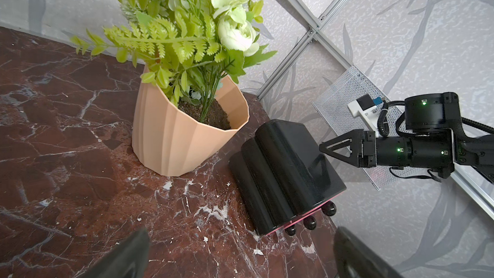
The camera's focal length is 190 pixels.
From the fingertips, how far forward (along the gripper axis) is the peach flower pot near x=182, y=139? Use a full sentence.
The remaining forward travel before the fingers are even with the peach flower pot near x=182, y=139 is 18.9 cm.
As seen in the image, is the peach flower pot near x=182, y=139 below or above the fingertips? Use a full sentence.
The peach flower pot near x=182, y=139 appears above the fingertips in the image.
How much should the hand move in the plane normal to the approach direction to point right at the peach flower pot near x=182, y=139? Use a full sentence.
Aligning the claw with the peach flower pot near x=182, y=139 in the end effector's frame takes 8.8 cm left and 5.1 cm down.
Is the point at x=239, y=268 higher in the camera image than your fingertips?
No.
